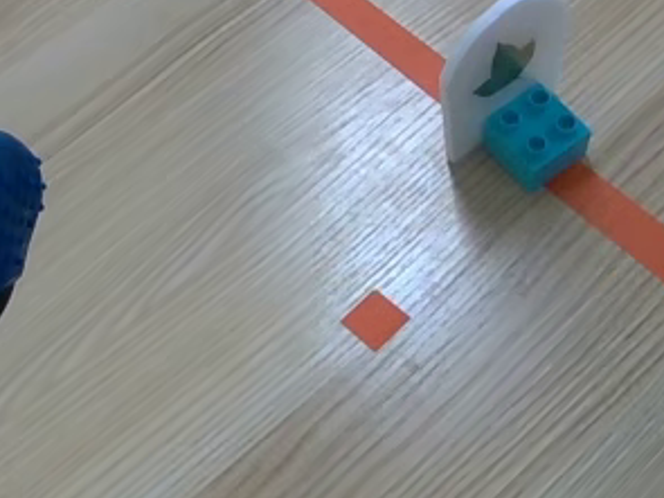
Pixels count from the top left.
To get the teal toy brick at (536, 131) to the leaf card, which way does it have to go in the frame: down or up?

up

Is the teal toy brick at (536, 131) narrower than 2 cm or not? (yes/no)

no

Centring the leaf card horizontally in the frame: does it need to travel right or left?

left

